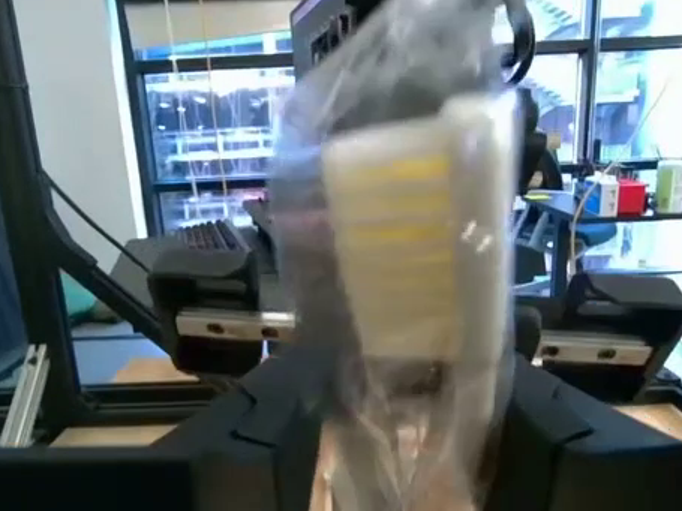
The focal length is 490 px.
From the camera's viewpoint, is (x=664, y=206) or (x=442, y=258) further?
(x=664, y=206)

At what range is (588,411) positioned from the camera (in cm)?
6.4

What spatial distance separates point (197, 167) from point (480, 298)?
3624mm

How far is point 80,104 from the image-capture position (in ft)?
10.01

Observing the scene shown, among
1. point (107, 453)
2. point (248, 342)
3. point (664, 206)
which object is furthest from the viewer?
point (664, 206)

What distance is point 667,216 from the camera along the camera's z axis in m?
2.10

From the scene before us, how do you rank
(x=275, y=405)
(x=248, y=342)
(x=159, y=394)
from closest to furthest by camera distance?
(x=275, y=405)
(x=248, y=342)
(x=159, y=394)

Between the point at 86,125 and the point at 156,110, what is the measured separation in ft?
1.60

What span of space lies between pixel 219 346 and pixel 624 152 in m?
3.85

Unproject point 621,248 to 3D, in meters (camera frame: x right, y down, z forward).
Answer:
(2.043, -0.055, 3.503)

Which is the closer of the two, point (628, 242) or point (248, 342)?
point (248, 342)

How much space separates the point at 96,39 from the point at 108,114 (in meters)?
0.45

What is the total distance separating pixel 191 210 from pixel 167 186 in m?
0.24

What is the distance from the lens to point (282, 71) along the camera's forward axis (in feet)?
10.84

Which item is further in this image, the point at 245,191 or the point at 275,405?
the point at 245,191

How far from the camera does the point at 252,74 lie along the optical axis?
3.31 m

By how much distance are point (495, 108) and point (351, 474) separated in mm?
68

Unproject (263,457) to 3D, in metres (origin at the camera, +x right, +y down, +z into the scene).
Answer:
(-0.009, 0.023, 0.055)

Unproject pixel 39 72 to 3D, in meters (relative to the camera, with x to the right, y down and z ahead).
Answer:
(-1.864, -1.132, 2.966)

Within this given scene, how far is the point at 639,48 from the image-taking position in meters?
3.28

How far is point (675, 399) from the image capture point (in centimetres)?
56.5

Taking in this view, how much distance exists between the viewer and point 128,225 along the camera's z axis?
3275mm

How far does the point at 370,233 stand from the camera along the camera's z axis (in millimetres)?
78
